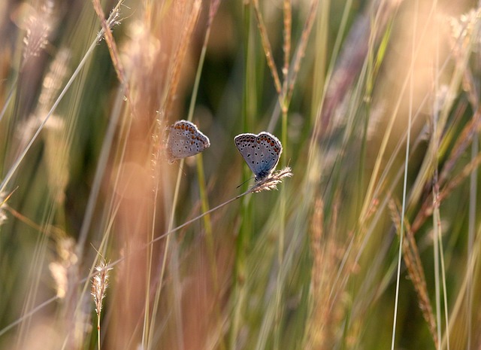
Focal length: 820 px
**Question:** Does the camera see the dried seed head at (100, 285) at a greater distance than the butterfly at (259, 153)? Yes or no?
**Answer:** no

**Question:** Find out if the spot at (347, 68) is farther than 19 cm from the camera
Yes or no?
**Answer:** yes

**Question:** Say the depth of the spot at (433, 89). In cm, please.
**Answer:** 30.9

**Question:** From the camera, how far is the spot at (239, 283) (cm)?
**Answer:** 31.9

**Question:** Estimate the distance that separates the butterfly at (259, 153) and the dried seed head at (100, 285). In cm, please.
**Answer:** 8.6

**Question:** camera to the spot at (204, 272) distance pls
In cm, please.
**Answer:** 32.2

